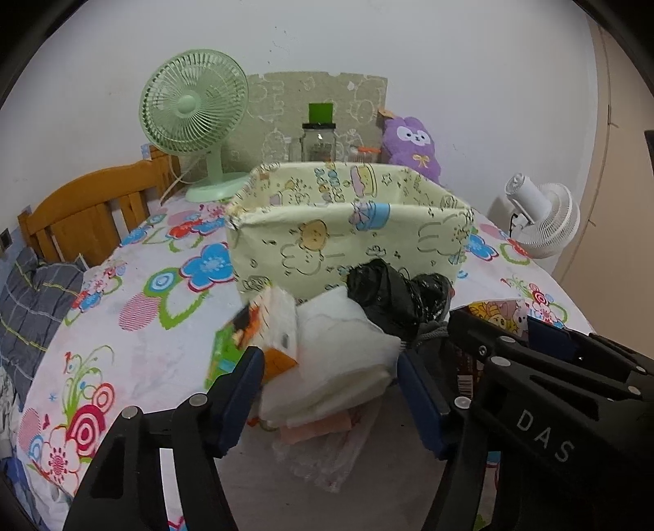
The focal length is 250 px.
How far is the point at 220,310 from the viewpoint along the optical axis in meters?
0.219

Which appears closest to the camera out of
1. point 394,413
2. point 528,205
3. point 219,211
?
point 394,413

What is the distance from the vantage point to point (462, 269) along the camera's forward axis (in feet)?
0.913

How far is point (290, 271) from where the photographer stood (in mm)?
183

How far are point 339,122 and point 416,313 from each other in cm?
57.4

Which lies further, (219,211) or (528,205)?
(528,205)

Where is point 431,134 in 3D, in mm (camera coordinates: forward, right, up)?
(577, 286, 426)

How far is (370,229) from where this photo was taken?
173mm

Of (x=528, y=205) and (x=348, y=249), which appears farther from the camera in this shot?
(x=528, y=205)

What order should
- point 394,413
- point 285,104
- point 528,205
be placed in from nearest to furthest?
point 394,413, point 285,104, point 528,205

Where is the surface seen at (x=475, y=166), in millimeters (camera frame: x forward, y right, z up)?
(641, 466, 380)

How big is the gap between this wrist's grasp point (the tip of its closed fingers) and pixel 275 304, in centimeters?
4.0

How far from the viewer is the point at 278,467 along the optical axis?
0.118 metres

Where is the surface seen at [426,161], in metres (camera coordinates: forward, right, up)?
(0.499, 0.222, 0.285)

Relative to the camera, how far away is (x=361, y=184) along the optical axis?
0.294 metres

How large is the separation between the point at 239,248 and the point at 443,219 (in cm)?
15.0

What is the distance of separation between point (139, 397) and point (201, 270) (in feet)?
0.539

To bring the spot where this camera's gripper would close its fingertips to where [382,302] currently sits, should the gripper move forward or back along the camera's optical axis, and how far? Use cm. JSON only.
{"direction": "forward", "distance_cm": 2.2}

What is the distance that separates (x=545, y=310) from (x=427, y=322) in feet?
0.650

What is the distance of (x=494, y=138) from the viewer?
0.577m

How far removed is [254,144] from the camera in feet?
1.812

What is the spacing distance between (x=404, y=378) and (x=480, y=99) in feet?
2.741

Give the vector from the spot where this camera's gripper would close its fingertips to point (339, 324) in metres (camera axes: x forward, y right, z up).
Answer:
(0.001, 0.005, 0.014)

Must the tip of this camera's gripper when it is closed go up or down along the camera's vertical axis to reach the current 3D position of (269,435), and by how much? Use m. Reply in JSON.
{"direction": "down", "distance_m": 0.059}

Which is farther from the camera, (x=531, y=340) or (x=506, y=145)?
(x=506, y=145)

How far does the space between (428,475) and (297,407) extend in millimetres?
94

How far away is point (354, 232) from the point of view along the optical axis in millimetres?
173
